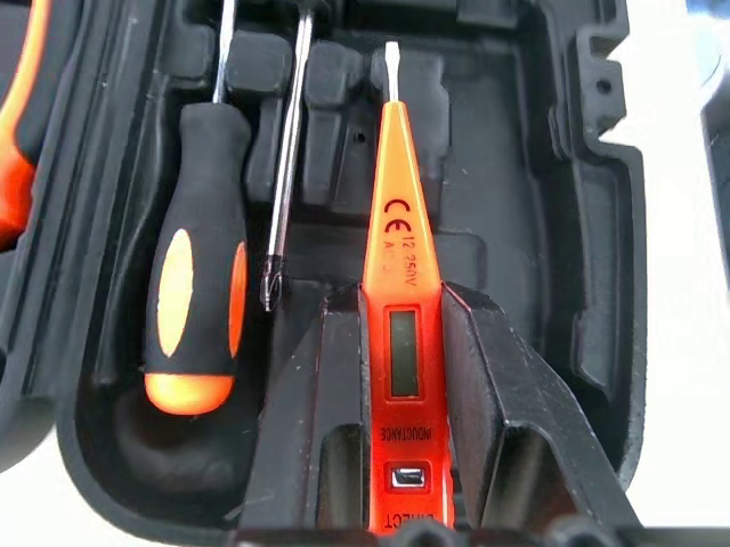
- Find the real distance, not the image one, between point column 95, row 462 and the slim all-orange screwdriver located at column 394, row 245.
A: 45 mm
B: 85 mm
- B
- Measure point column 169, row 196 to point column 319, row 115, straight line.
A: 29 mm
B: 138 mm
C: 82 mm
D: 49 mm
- D
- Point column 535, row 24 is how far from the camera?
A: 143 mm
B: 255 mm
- A
